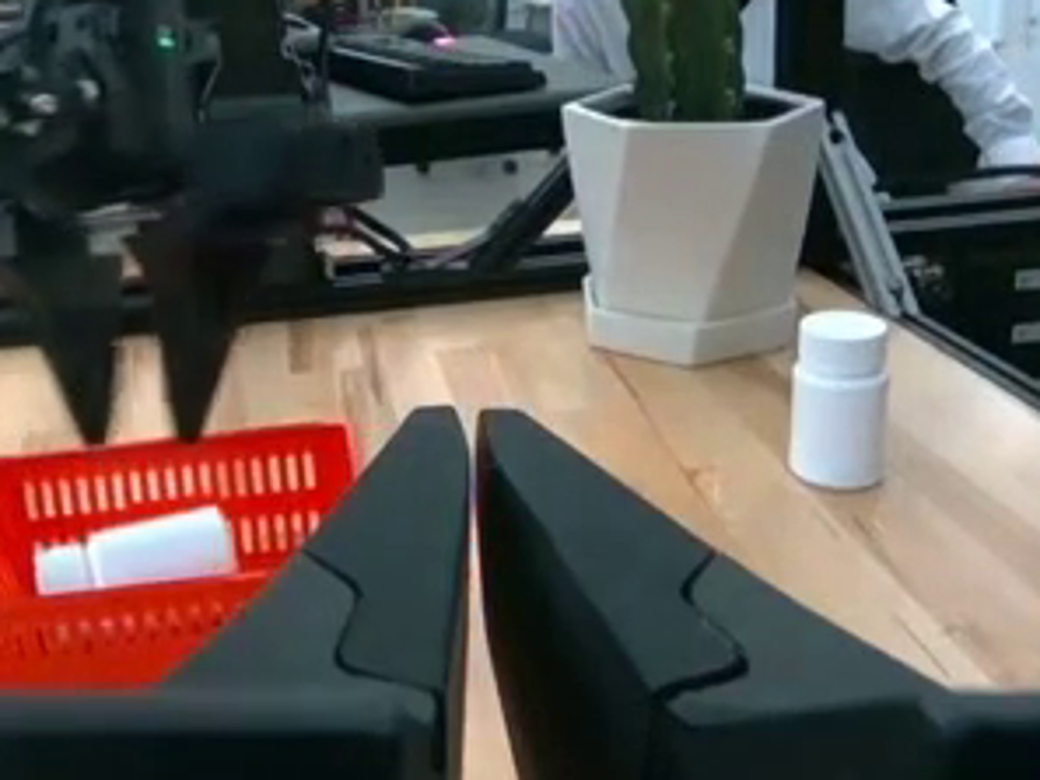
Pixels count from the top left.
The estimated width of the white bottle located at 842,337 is 37mm.
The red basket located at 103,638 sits 356mm from the camera.
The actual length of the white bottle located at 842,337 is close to 75mm.
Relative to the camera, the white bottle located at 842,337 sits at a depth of 479mm.
